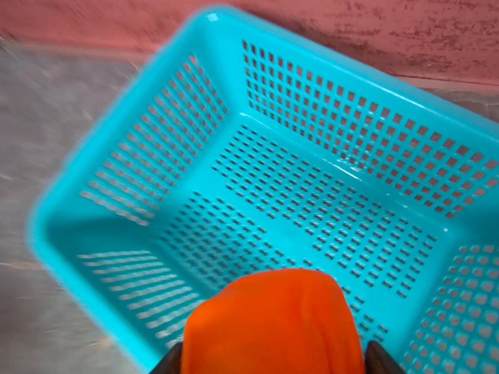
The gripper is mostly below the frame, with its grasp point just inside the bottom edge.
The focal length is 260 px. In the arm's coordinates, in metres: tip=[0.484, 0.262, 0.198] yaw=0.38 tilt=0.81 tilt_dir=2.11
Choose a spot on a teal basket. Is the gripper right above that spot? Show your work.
Teal basket: at (265, 156)
Where the gripper would land: (274, 360)
Offset right in the picture ~ -0.041 m
Offset up in the picture ~ 0.186 m
Picture right, in the arm's axes = (cos(yaw), sin(yaw)) = (cos(0.38), sin(0.38)) = (0.929, 0.371)
Picture up, in the arm's axes = (-sin(yaw), cos(yaw)) = (-0.371, 0.929)
Move = offset right * picture right + offset up * picture up = -0.041 * (0.929, 0.371) + 0.186 * (-0.371, 0.929) = (-0.107, 0.158) m
Target = tip + move = (0.484, 0.262) + (-0.107, 0.158) = (0.377, 0.420) m
Length of the move = sqrt((-0.107)**2 + 0.158**2) = 0.191 m
Lined up (within 0.02 m)? 0.191 >= 0.02, so no
